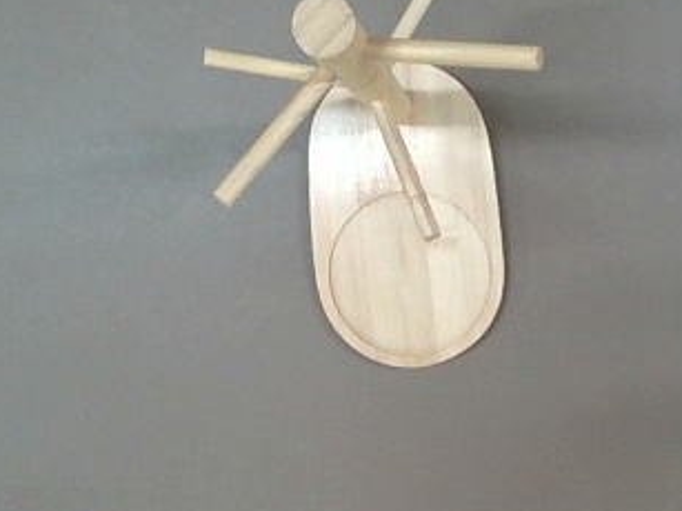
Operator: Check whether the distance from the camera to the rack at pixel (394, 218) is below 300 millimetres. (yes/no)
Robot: No
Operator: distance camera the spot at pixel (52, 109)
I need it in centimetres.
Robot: About 68 centimetres
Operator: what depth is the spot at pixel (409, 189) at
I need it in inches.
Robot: About 19 inches
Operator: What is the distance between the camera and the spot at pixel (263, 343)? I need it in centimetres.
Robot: About 66 centimetres
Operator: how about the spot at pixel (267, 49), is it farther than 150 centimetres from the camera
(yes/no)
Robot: No
